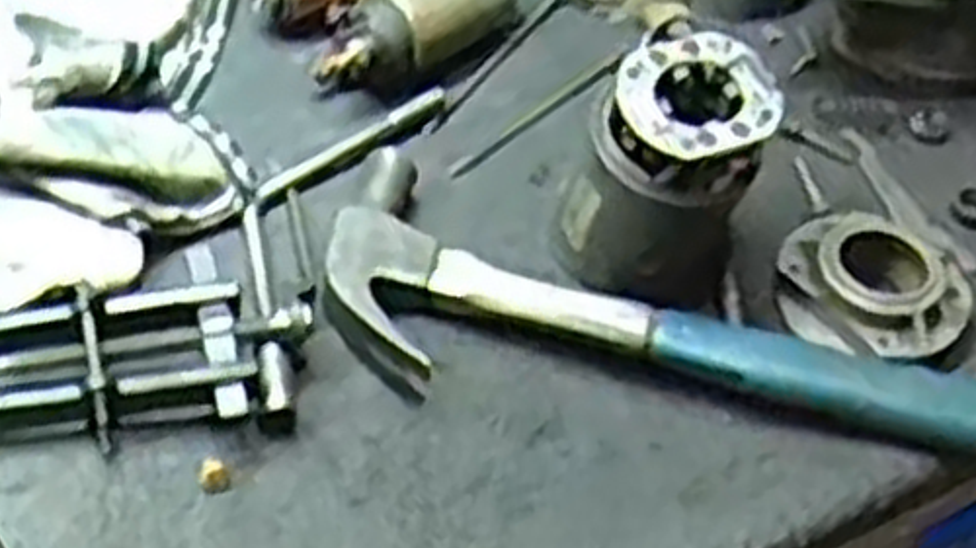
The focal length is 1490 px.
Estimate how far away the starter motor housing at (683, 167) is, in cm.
70.7
